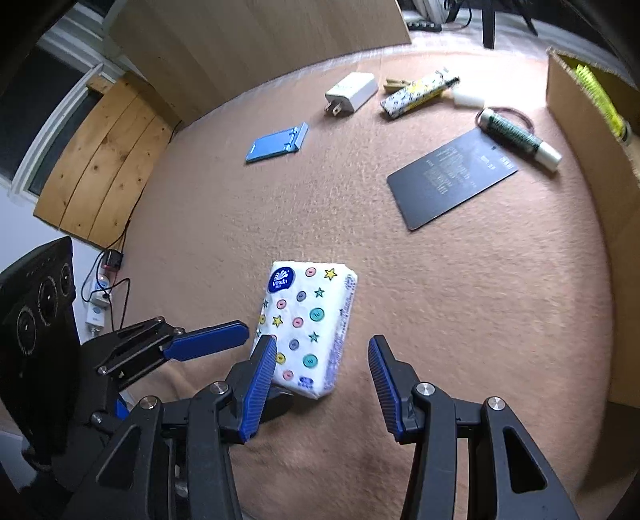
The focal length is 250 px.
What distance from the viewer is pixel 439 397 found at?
0.228ft

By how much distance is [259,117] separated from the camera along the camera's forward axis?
0.30 meters

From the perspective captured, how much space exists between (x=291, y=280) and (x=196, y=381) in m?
0.16

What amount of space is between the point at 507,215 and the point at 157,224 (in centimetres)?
47.0

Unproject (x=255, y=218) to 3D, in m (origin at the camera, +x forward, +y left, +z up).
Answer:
(0.227, 0.063, 0.056)

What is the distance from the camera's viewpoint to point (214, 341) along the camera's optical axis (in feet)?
0.47

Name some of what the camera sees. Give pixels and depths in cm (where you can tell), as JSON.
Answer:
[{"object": "open cardboard box", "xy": [580, 131]}, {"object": "Vinda tissue pack", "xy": [308, 324], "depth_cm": 13.8}, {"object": "bench", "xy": [460, 288], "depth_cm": 13.1}]

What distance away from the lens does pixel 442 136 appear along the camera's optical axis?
16.0cm

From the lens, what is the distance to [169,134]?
510mm

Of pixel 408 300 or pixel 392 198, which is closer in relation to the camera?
pixel 408 300

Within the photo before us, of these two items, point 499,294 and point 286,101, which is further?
point 286,101

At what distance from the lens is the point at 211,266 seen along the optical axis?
241 millimetres

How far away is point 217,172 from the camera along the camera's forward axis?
29.8 cm

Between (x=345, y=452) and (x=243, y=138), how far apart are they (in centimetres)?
37.1

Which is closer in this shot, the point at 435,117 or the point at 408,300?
the point at 408,300

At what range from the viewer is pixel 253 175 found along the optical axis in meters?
0.25

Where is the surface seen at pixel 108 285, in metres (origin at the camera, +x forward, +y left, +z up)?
(0.415, 0.494, -0.019)

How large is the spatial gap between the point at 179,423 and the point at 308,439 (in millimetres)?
114
